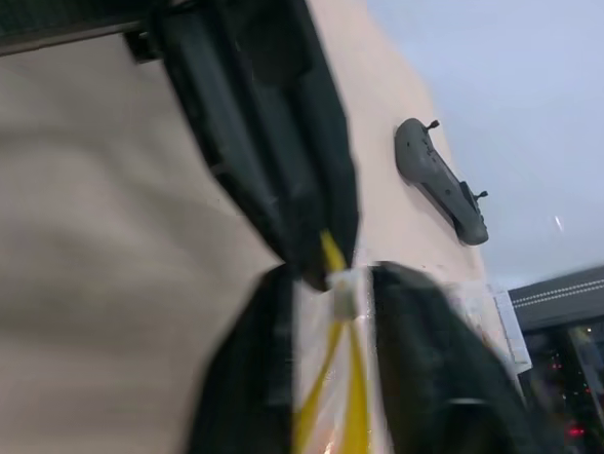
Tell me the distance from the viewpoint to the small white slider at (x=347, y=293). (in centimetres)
About 9.4 centimetres.
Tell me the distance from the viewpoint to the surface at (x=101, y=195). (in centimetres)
About 15.5 centimetres.
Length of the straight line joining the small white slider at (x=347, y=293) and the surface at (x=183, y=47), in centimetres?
About 6.5 centimetres.
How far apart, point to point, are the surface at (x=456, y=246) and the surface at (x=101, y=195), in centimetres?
About 48.5 centimetres.
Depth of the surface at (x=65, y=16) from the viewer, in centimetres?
About 8.5 centimetres.
